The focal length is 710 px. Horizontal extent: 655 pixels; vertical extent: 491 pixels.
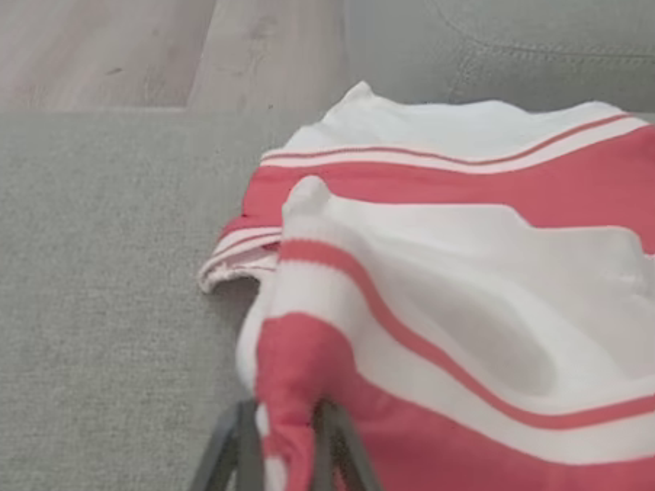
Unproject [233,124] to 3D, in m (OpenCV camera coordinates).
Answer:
(-0.046, -0.058, 0.356)

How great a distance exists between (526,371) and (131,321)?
0.399 feet

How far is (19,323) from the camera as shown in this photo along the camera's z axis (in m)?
0.219

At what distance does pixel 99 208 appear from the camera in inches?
10.93

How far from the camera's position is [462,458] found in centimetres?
12.9

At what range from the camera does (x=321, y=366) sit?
0.357 feet

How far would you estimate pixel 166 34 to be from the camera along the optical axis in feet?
4.864

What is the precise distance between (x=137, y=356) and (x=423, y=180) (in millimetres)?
127

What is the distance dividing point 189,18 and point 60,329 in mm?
1442

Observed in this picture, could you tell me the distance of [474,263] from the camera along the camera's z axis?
0.634 feet

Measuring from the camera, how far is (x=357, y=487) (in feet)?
0.281

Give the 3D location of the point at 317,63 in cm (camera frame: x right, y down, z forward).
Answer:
(-2.2, -33.3, 138.7)

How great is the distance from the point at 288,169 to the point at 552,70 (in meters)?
0.338

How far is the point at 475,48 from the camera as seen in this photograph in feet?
1.870

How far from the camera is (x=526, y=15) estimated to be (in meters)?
0.575

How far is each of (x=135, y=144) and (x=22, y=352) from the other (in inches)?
5.79

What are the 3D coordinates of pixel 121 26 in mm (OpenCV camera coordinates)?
(-426, -444, 1514)
